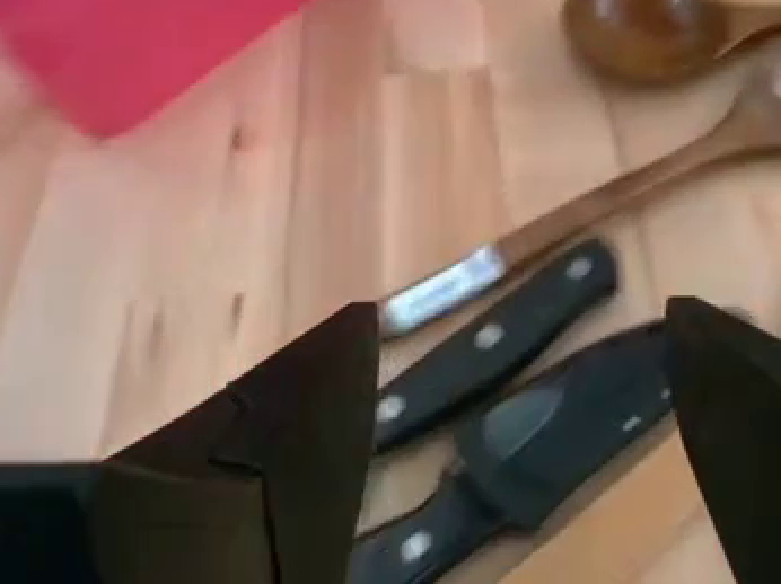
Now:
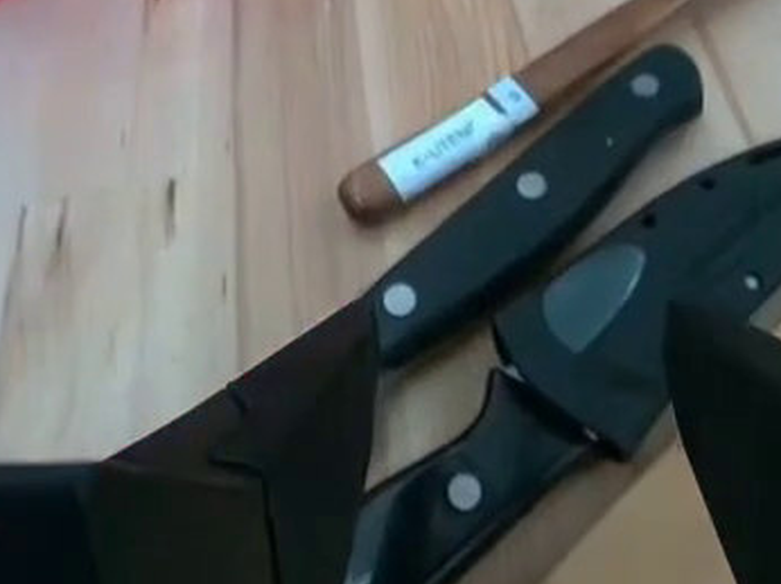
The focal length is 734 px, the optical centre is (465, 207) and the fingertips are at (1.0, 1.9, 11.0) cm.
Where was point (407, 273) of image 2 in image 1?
[398, 389]
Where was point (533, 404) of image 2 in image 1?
[470, 491]
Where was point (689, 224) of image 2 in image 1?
[595, 375]
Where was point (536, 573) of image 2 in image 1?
out of view
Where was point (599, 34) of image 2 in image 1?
[558, 219]
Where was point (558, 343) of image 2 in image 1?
[492, 451]
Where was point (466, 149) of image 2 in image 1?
[449, 299]
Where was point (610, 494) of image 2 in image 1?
[513, 562]
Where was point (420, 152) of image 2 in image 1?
[416, 298]
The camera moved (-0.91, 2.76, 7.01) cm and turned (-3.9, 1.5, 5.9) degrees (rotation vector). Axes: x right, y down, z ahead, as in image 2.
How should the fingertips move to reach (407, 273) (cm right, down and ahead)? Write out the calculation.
Same point in image 1: (398, 389)
Lens distortion: small
With the camera's turn undone = (398, 389) rotated by (3.9, -1.5, -5.9) degrees = (396, 344)
Shift in y = 344 - 273 = 71 px
Pixels from centre = 344 - 207 = 137 px
Depth = (focal length * move down - pixels from centre * move ahead) / shift = (734 * 2.76 - 137 * 7.01) / 71 = (2025.84 - 960.37) / 71 = 1065.47 / 71 = 15.0 cm
Right of the camera = (x - centre x) * depth / focal length = (407 - 465) * 15.0 / 734 = -1.2 cm
Down from the camera = (y - centre y) * depth / focal length = (273 - 207) * 15.0 / 734 = 1.3 cm
From the fingertips = (right, down, depth) - fingertips = (-1.2, 1.3, 15.0) - (1.0, 1.9, 11.0) = (-2.2, -0.6, 4.0) cm
Between the fingers? no
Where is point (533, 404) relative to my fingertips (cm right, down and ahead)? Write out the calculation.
Same point in image 1: (470, 491)
Lens distortion: small
With the camera's turn undone = (470, 491) rotated by (3.9, -1.5, -5.9) degrees = (477, 434)
Shift in x = 477 - 533 = -56 px
Pixels from centre = 477 - 465 = 12 px
Depth = (focal length * move right - pixels from centre * move ahead) / shift = (734 * (-0.91) - 12 * 7.01) / (-56) = (-667.94 - 84.12) / (-56) = -752.06 / (-56) = 13.4 cm
Right of the camera = (x - centre x) * depth / focal length = (533 - 465) * 13.4 / 734 = 1.2 cm
Down from the camera = (y - centre y) * depth / focal length = (404 - 207) * 13.4 / 734 = 3.6 cm
From the fingertips = (right, down, depth) - fingertips = (1.2, 3.6, 13.4) - (1.0, 1.9, 11.0) = (0.2, 1.7, 2.4) cm
Between the fingers? no
